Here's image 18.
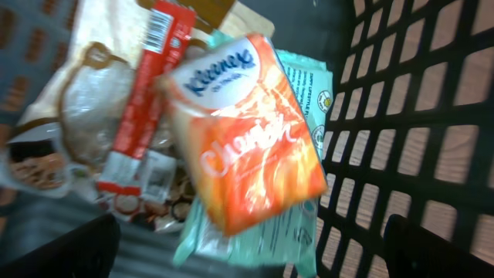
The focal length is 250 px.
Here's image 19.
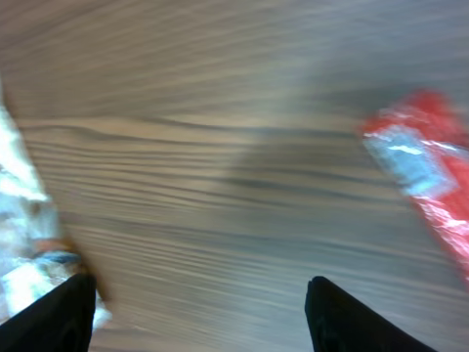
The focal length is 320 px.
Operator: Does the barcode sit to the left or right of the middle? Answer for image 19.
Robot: right
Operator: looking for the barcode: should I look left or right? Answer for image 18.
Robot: left
